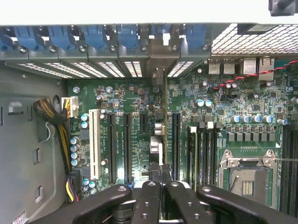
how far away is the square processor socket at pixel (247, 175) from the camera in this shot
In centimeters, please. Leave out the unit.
23.8

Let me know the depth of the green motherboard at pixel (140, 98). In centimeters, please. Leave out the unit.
23.4

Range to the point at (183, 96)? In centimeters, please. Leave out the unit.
23.4

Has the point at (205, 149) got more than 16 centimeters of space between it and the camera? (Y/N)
Y

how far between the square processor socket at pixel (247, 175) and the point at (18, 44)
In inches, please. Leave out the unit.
10.8

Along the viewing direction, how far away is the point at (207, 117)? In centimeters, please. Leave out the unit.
23.3

